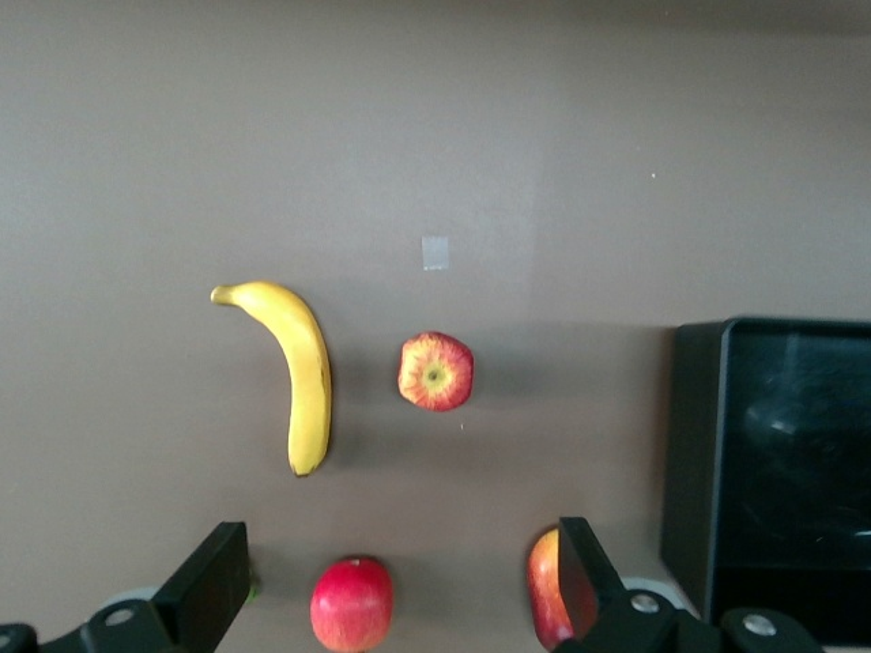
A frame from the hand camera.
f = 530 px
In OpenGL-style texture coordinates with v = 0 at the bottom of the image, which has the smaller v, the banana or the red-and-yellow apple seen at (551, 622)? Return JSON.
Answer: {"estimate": "the red-and-yellow apple"}
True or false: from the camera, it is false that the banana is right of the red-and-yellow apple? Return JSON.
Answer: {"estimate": "true"}
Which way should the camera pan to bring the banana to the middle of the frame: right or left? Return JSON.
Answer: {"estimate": "left"}
